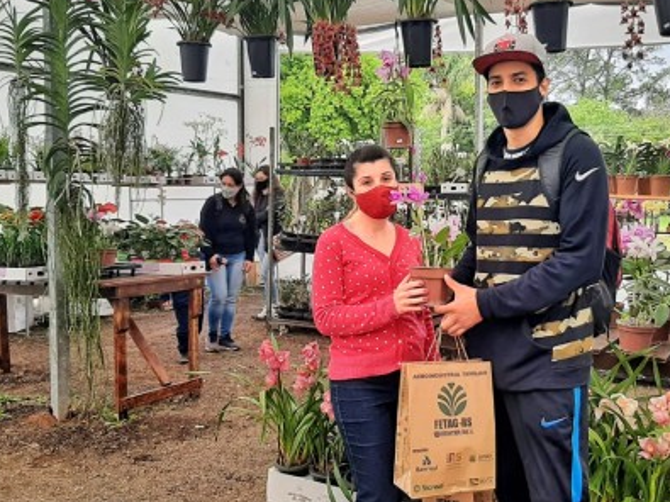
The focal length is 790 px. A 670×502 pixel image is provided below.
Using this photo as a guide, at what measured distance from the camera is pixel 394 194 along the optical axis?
7.46 feet

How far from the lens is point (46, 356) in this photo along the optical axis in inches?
240

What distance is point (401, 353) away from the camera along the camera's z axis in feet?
7.12

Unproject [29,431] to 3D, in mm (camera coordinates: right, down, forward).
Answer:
(-1618, 958, 4242)

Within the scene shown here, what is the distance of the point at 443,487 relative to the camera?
1778 millimetres

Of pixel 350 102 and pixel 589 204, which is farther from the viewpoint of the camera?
pixel 350 102

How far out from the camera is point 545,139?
1.88 meters

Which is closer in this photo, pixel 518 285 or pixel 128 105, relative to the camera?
pixel 518 285

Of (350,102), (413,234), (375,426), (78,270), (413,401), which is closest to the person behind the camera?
(413,401)

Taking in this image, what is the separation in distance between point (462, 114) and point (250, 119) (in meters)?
6.41

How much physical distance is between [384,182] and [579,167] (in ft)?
1.98

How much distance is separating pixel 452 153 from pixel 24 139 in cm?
358

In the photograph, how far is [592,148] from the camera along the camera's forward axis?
72.2 inches

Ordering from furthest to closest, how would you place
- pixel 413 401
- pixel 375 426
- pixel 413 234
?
1. pixel 413 234
2. pixel 375 426
3. pixel 413 401

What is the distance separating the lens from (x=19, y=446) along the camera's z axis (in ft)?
13.2

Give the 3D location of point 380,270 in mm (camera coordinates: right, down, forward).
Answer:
(130, 55, 2225)

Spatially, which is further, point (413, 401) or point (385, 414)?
point (385, 414)

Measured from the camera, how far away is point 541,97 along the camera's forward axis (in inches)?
75.9

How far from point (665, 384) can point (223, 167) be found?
20.0 ft

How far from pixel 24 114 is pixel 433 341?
10.5 feet

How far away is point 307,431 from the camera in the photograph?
3049 millimetres

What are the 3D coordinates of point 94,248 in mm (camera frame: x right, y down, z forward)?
(-1269, -14, 4190)

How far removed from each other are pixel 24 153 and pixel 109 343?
2459 mm
